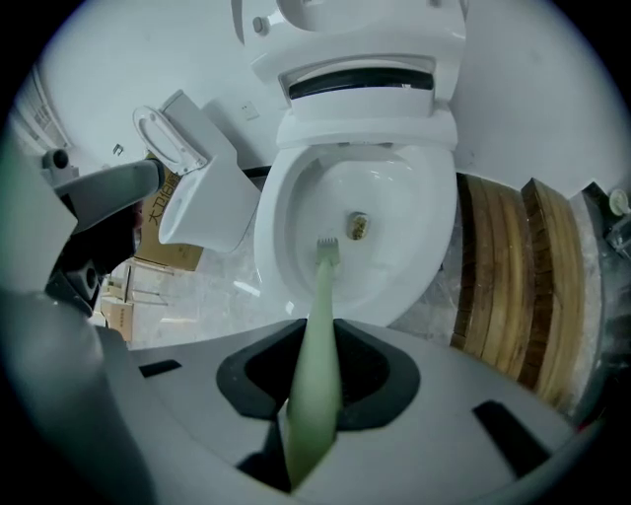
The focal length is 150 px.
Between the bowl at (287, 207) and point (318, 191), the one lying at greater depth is point (318, 191).
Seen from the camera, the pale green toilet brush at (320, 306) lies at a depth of 11.0 centimetres.
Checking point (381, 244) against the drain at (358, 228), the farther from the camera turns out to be the drain at (358, 228).
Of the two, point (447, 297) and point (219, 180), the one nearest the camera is point (447, 297).
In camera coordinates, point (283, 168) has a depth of 32.6 centimetres.
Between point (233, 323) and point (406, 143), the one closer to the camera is point (406, 143).
